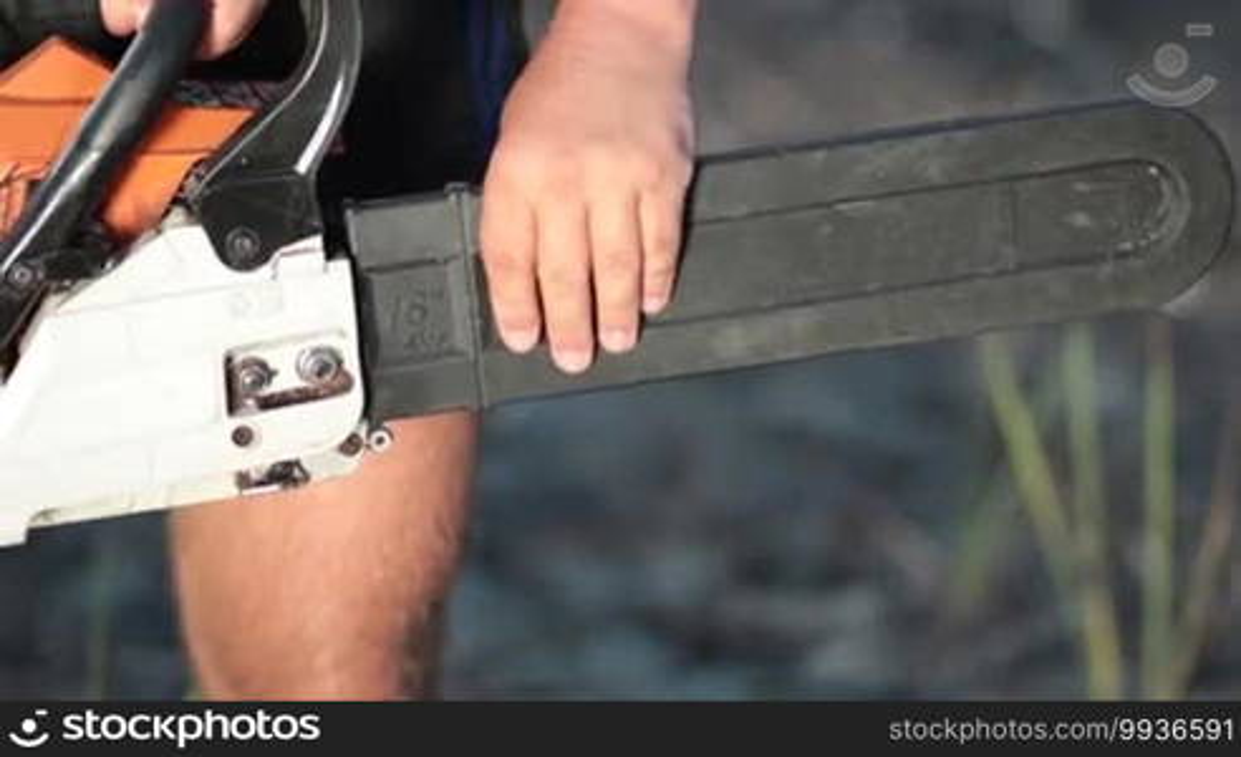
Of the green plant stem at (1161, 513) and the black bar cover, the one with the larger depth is the green plant stem.
